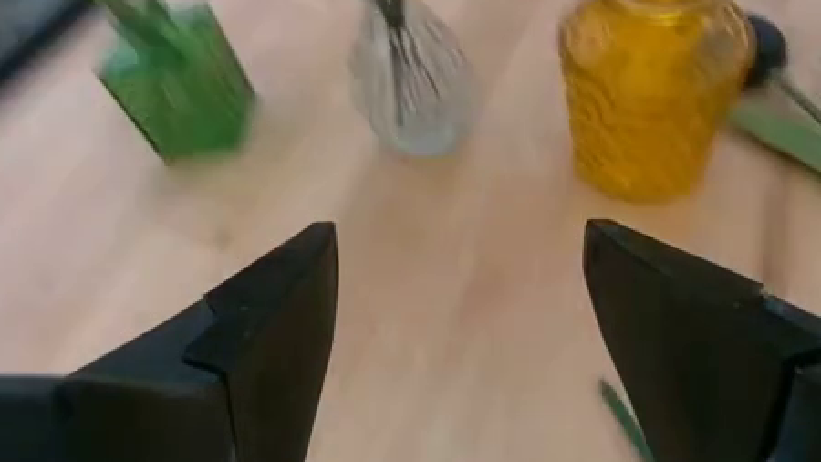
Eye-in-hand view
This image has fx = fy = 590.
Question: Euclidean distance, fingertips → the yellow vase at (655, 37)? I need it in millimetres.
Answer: 144mm in a straight line.

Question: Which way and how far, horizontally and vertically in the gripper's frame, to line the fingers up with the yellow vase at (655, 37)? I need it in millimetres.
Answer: Aligning the claw with the yellow vase at (655, 37) in the gripper frame takes 81mm to the right and 21mm up.

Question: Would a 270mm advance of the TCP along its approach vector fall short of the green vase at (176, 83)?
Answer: no

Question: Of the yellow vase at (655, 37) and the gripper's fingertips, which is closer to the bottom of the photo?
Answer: The gripper's fingertips are nearer the bottom of the photo than the yellow vase at (655, 37).

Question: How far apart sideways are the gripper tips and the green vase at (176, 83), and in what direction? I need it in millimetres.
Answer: 127mm to the left to line up with the green vase at (176, 83).

